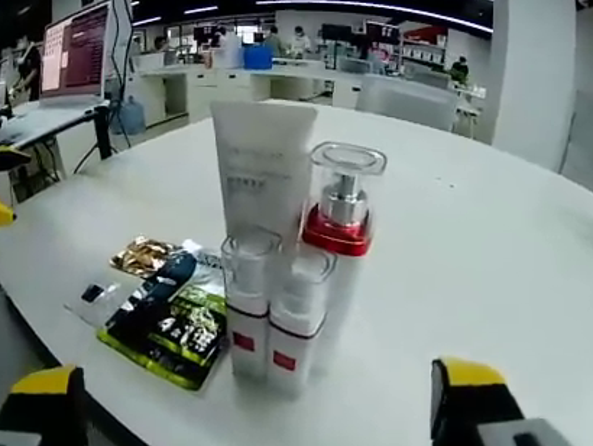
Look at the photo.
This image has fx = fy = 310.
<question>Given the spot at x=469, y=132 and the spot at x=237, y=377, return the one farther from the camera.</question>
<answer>spot at x=469, y=132</answer>
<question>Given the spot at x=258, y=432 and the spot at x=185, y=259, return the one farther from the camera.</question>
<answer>spot at x=185, y=259</answer>
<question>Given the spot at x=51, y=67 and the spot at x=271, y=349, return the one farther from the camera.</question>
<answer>spot at x=51, y=67</answer>
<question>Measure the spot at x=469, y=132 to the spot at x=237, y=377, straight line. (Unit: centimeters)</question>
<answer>271.8</answer>
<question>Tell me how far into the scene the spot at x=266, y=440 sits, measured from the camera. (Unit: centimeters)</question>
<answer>16.7</answer>
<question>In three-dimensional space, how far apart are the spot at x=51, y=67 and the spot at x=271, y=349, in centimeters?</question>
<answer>85.8</answer>
